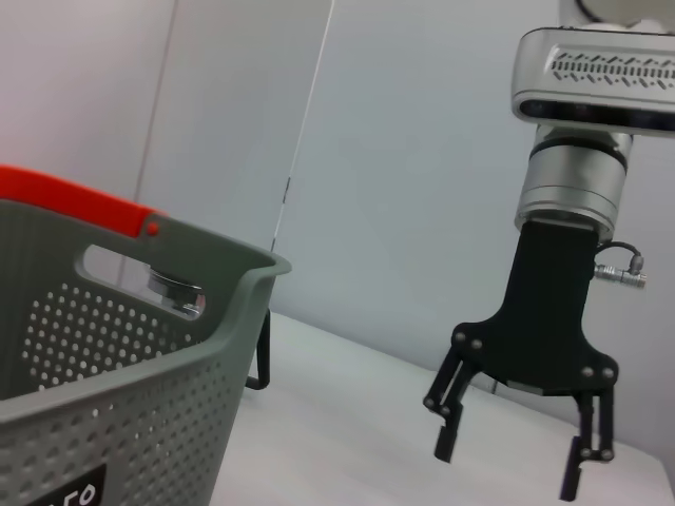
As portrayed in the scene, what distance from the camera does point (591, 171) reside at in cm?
42.2

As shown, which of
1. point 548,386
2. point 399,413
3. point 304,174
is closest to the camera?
point 548,386

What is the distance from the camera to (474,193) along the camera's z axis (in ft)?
3.061

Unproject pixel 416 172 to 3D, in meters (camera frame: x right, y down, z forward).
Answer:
(0.127, -0.127, 0.958)

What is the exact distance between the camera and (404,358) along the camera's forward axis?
0.986 metres

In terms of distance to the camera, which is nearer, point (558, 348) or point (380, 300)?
point (558, 348)

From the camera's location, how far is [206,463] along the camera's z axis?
37.2 cm

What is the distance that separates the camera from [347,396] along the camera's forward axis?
0.754 metres

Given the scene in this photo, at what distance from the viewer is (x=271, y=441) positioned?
1.945ft

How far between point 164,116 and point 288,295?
444 mm

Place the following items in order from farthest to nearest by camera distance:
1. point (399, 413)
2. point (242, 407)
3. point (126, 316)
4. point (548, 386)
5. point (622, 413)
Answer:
point (622, 413), point (399, 413), point (242, 407), point (126, 316), point (548, 386)

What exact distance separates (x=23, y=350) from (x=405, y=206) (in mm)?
609

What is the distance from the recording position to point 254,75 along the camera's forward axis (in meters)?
0.814

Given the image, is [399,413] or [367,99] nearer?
[399,413]

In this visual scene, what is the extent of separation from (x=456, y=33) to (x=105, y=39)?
0.536 meters

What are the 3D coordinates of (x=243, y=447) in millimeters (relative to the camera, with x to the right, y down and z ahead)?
(-77, 168, 568)

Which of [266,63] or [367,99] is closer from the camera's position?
[266,63]

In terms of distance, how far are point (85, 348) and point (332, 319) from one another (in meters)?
0.575

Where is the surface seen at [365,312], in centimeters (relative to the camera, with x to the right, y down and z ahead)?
(5.4, 8.6, 100.1)

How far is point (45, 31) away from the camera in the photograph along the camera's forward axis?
50.3cm

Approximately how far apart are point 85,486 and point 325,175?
2.548ft

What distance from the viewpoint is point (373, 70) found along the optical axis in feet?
3.169

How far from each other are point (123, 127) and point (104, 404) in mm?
411
